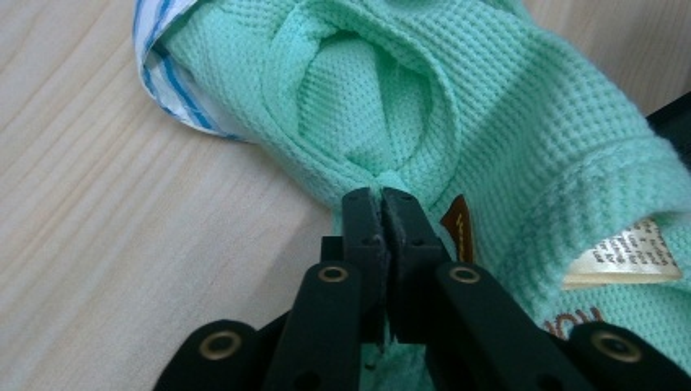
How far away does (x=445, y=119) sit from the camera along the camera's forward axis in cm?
10.0

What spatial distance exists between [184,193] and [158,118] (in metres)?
0.031

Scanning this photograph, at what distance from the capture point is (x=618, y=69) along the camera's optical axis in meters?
0.140

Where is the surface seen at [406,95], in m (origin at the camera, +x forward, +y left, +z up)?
(0.109, -0.019, 0.031)

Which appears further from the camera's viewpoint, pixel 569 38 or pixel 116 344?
pixel 569 38

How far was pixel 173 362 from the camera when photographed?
5.4 centimetres

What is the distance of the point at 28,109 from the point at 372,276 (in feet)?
0.454

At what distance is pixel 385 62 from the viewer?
0.367 feet

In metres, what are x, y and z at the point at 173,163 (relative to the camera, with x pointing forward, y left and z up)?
(0.122, 0.060, 0.011)

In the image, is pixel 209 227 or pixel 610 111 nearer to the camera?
pixel 610 111

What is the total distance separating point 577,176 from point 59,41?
0.590ft

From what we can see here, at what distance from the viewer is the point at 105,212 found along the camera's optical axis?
11.7 cm

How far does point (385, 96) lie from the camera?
0.362ft

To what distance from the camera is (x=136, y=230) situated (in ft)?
0.379

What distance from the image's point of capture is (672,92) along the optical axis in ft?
0.450

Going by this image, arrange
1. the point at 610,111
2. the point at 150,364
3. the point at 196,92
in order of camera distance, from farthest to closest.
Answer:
the point at 196,92 → the point at 150,364 → the point at 610,111

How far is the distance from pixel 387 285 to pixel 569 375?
0.131ft
